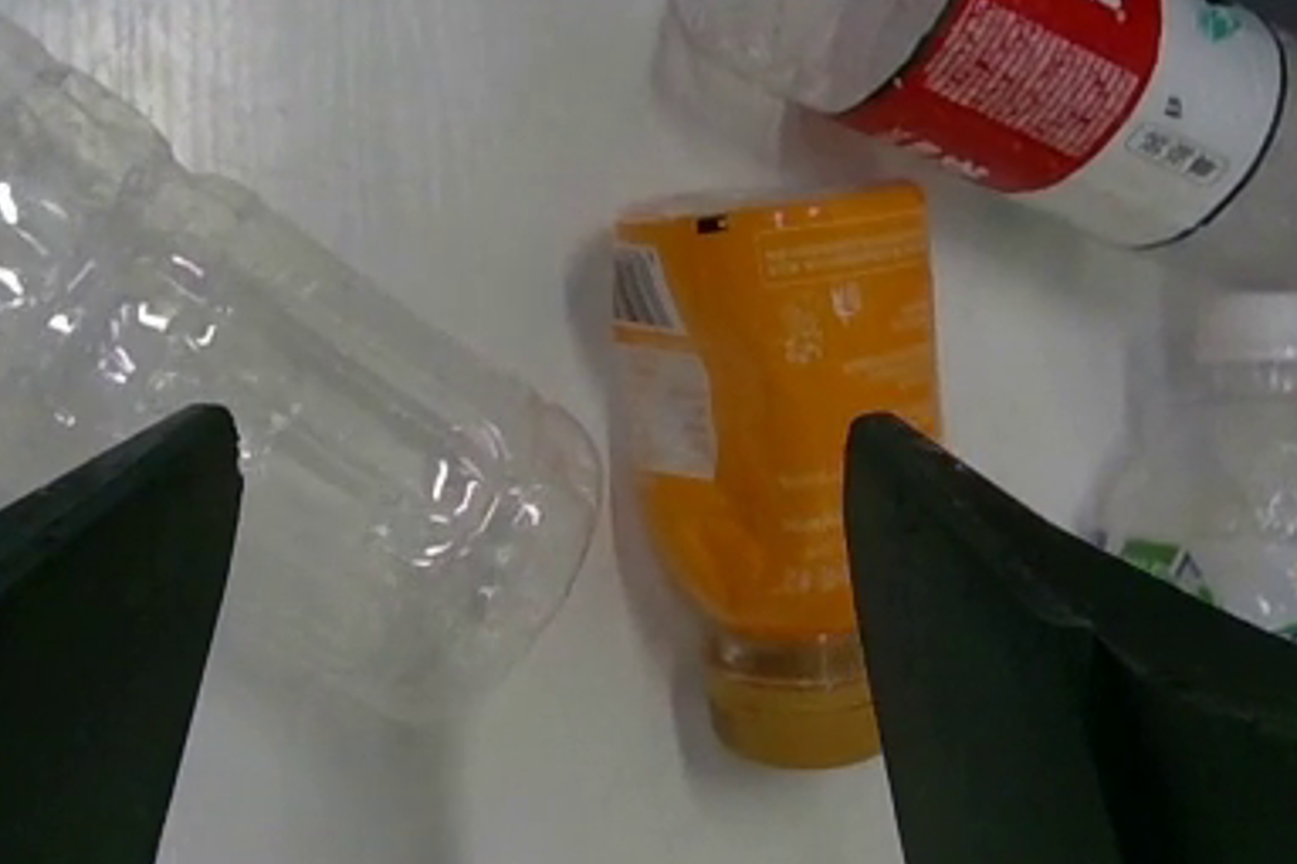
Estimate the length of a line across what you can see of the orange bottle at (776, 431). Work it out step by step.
Real span ≈ 11.5 cm
Edge pixels: (767, 199), (790, 768)
Span in pixels = √((790 - 767)² + (768 - 199)²) = 569 px
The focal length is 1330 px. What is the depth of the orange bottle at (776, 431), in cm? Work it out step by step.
Distance = focal length × real span / span in pixels = 1330 × 11.5 / 569 = 26.9 cm
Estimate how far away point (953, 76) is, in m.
0.278
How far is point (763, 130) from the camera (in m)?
0.317
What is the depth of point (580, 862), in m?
0.279
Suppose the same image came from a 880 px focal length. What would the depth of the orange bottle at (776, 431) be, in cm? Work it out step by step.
Distance = focal length × real span / span in pixels = 880 × 11.5 / 569 = 17.8 cm
